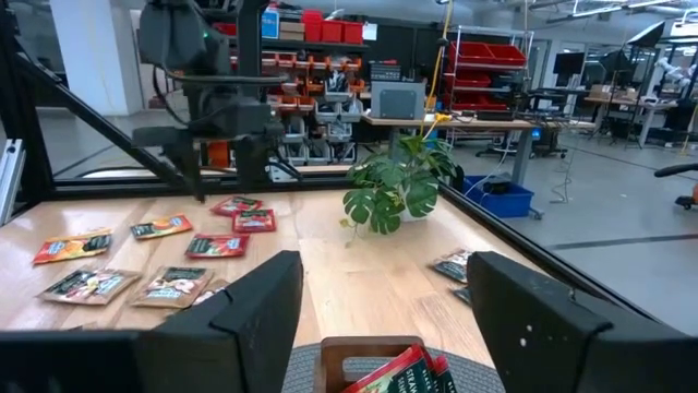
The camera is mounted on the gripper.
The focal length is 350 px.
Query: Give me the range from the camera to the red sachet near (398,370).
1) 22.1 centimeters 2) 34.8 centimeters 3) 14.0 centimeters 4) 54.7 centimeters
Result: 1
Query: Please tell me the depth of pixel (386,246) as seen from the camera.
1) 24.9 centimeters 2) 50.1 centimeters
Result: 2
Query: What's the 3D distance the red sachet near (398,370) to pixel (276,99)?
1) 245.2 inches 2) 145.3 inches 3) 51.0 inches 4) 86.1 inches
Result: 4
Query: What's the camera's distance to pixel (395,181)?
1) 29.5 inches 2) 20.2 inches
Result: 2
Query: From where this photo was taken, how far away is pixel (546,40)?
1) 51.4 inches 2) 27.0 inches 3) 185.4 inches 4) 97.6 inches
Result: 3
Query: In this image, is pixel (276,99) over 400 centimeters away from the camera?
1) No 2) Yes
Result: 1
